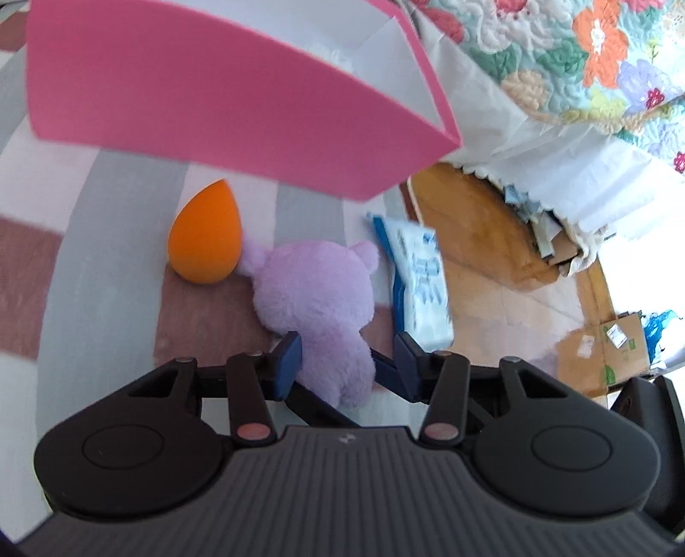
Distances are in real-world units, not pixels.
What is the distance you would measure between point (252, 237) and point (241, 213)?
19 millimetres

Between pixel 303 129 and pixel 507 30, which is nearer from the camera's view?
pixel 303 129

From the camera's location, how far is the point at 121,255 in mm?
142

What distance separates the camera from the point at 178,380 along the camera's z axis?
7.9cm

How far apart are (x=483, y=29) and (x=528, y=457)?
0.387 meters

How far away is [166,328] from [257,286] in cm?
5.7

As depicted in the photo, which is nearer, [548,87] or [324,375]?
[324,375]

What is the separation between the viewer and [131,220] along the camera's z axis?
15.1cm

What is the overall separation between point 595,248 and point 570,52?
0.686 m

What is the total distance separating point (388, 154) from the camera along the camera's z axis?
21.7cm

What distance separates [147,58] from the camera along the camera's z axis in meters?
0.104

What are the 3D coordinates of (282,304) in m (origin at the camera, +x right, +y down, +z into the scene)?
(-0.033, 0.021, 0.169)

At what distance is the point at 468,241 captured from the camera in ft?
1.422

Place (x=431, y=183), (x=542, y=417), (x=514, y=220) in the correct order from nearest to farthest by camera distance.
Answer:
(x=542, y=417)
(x=431, y=183)
(x=514, y=220)

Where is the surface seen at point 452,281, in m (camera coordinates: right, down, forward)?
(0.128, 0.018, 0.362)

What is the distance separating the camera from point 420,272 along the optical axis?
0.268 m

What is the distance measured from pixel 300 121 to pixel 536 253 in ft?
2.445

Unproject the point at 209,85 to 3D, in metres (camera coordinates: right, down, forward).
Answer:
(-0.068, -0.091, 0.132)

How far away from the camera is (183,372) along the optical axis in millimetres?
83

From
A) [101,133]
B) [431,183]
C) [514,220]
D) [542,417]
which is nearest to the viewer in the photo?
[542,417]

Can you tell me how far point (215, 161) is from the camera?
0.195m

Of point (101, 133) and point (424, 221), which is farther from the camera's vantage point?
point (424, 221)

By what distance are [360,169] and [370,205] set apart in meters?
0.068
